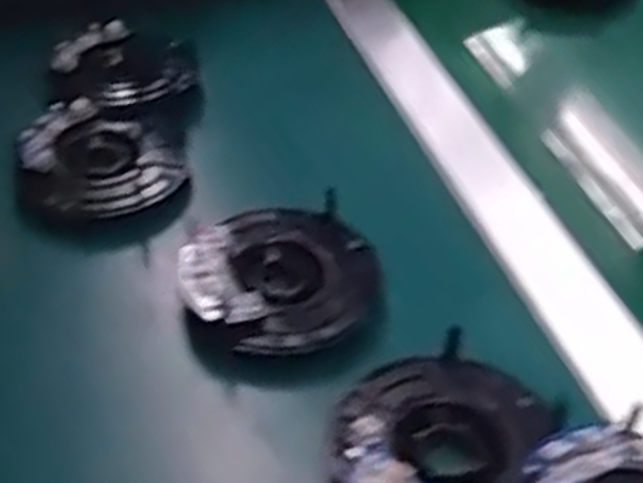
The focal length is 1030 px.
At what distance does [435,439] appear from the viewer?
1.522ft

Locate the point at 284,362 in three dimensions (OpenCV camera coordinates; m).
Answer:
(-0.019, 0.059, 0.514)

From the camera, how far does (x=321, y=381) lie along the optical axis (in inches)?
20.38

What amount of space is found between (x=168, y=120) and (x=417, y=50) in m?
0.279

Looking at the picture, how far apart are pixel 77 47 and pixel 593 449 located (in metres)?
0.417

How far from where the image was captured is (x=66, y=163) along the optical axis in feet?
1.966

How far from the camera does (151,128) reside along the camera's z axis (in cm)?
62.7

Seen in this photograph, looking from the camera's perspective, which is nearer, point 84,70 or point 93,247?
point 93,247

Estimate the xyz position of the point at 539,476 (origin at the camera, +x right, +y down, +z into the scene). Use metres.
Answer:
(0.087, 0.094, 0.435)

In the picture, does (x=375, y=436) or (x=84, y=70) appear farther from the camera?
(x=84, y=70)

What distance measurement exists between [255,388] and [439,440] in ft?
0.339

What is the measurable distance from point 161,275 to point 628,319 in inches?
18.11

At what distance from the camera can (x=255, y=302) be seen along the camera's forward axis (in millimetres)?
508

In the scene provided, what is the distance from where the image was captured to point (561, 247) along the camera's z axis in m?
0.880

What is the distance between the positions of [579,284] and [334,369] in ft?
1.348

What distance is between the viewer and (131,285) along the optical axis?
58.5 cm

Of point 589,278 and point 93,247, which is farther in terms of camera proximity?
point 589,278

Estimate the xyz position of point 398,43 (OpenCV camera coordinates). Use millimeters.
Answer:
(62, -160, 833)

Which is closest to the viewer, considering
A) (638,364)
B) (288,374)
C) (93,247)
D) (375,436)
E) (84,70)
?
(375,436)

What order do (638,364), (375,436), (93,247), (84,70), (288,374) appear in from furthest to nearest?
(638,364)
(84,70)
(93,247)
(288,374)
(375,436)

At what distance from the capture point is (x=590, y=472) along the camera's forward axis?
0.440 metres

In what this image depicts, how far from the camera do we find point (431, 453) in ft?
1.514

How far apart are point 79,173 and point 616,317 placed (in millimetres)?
486
